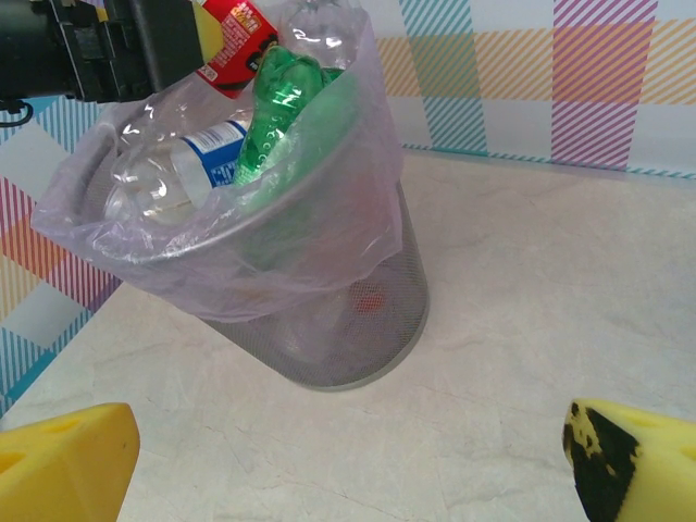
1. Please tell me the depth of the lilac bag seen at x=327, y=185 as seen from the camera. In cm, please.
24.0
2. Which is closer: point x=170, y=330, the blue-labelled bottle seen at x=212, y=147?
blue-labelled bottle seen at x=212, y=147
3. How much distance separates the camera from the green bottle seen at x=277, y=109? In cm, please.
24.5
